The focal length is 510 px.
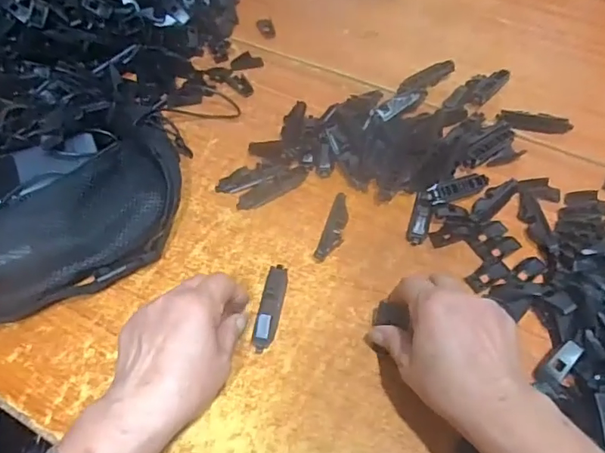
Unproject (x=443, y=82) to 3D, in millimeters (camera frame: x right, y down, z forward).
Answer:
(178, -182, 640)

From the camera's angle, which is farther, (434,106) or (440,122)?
(434,106)

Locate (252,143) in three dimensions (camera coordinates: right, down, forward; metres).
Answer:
(-0.056, -0.094, 0.568)

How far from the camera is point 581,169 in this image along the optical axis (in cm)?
55.3

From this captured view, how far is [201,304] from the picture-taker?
1.168 feet

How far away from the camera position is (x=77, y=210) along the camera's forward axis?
448 millimetres

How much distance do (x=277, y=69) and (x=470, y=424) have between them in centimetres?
50.4

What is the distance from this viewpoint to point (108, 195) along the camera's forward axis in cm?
46.1

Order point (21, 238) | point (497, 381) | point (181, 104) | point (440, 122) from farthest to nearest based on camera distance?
point (181, 104) → point (440, 122) → point (21, 238) → point (497, 381)

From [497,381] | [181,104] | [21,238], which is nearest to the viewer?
[497,381]

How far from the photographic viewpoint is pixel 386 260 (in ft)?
1.582

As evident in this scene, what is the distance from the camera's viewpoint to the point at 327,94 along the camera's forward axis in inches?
25.03

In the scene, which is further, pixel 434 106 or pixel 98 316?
pixel 434 106

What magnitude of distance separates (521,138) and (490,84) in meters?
0.082

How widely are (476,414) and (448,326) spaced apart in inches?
2.30

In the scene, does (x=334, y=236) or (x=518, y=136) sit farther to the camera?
(x=518, y=136)

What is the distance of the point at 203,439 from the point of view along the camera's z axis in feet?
1.256

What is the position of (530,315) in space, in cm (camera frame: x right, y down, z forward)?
(19.9, 7.8, 44.2)

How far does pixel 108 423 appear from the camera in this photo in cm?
30.8

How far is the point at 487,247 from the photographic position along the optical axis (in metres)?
0.485

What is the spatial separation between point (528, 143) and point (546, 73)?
0.138 m

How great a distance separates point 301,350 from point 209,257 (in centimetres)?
12.8

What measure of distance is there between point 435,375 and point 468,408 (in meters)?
0.029
